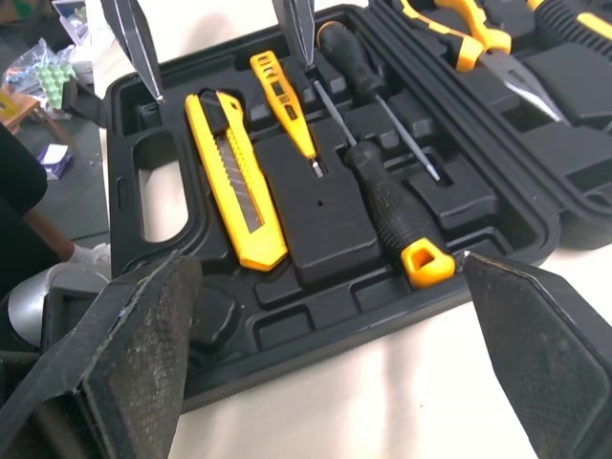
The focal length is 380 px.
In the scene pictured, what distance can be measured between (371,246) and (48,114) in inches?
59.67

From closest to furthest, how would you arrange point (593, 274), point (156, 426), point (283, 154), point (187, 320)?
point (156, 426) → point (187, 320) → point (593, 274) → point (283, 154)

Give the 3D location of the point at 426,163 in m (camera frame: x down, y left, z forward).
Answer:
(-0.035, -0.060, 0.190)

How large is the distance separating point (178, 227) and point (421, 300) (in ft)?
0.436

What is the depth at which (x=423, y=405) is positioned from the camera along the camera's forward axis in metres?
0.131

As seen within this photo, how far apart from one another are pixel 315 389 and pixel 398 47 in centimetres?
20.4

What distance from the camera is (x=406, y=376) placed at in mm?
137

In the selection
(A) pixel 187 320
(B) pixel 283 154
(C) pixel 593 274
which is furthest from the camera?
(B) pixel 283 154

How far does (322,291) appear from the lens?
0.170m

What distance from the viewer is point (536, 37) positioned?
0.776 feet

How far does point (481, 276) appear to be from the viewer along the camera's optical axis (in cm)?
9.1

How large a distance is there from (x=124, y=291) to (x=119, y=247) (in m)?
0.119

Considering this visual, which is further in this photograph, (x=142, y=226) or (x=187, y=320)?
(x=142, y=226)

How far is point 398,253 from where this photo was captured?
0.163m

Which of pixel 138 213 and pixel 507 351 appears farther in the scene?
pixel 138 213

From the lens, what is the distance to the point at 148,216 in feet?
0.667

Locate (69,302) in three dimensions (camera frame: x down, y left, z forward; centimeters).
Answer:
(2.8, 9.4, 14.7)

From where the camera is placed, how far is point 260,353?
0.142m

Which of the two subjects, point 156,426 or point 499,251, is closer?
point 156,426

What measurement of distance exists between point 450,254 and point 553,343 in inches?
3.74

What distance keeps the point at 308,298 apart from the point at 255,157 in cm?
8.5

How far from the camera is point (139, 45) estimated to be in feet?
0.528

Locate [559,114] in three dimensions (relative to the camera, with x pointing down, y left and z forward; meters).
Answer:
(-0.061, -0.130, 0.190)
